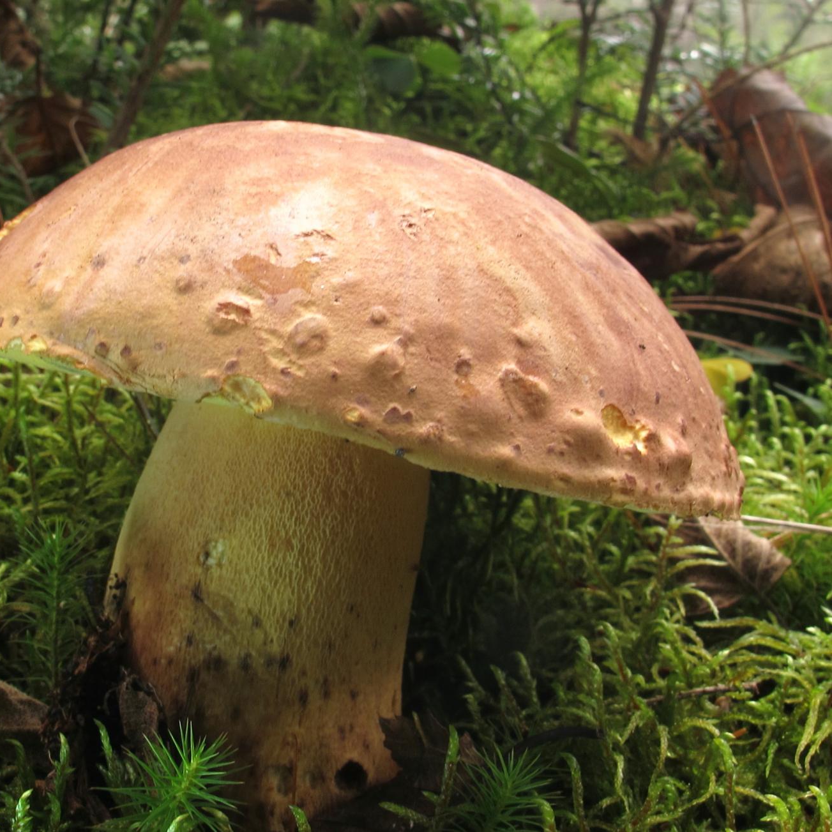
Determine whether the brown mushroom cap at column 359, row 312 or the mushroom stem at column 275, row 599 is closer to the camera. The brown mushroom cap.
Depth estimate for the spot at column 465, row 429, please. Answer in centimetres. Approximately 15 cm.
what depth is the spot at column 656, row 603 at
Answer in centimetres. Approximately 24 cm.
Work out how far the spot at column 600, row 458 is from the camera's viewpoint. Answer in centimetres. Approximately 16 cm.
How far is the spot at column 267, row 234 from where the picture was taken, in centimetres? Approximately 16 cm.
